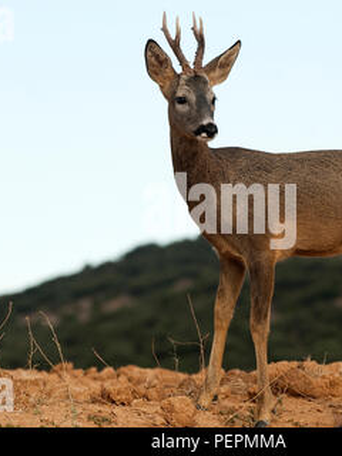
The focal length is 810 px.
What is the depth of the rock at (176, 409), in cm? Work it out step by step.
Edge pixels: (160, 410), (197, 410)
Actual size ≈ 31.1 cm
Size in the image = 197 - 160 = 37 px
Depth = focal length · actual size / size in the image = 810 · 31.1 / 37 = 680.8 cm
